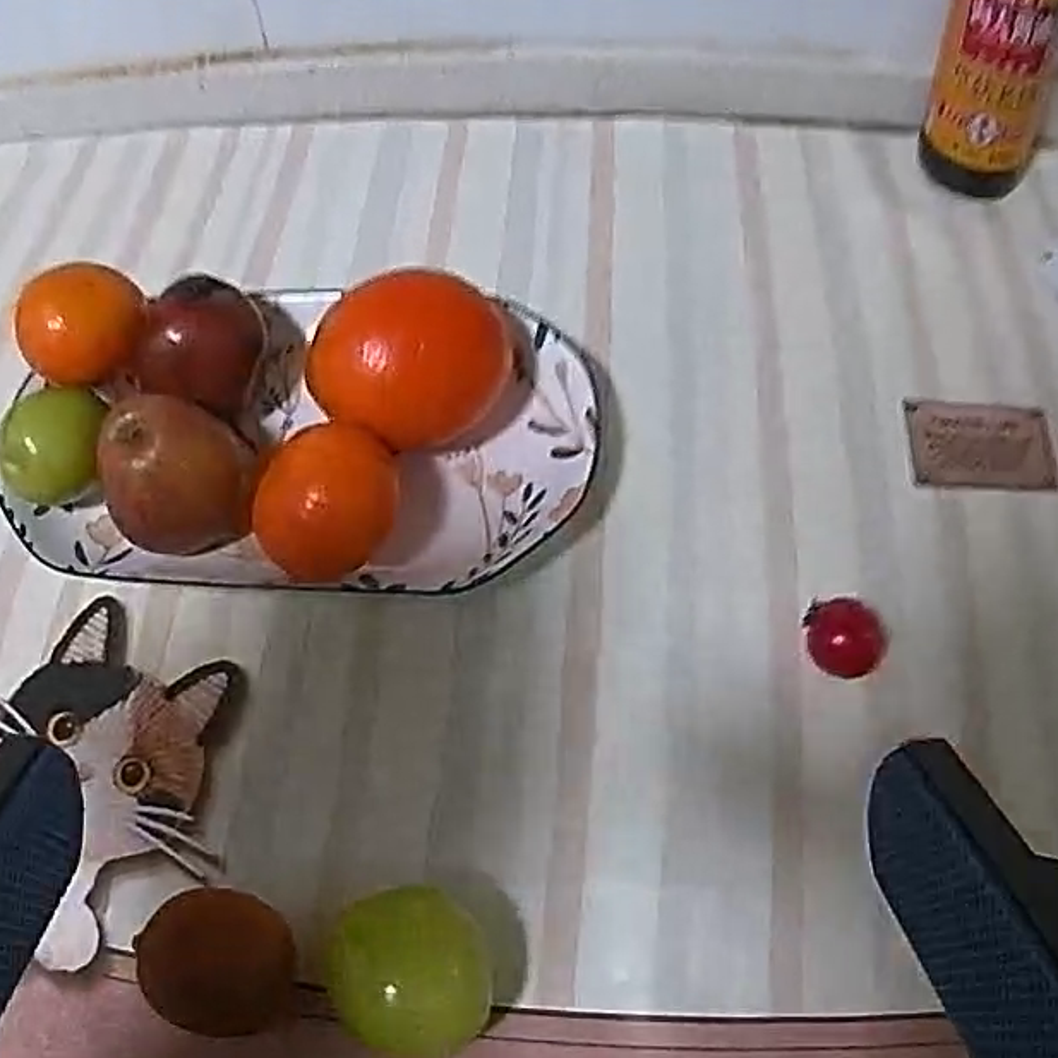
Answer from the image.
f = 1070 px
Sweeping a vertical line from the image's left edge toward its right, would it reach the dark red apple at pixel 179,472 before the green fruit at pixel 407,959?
yes
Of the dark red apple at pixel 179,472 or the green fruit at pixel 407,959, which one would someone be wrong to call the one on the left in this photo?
the green fruit
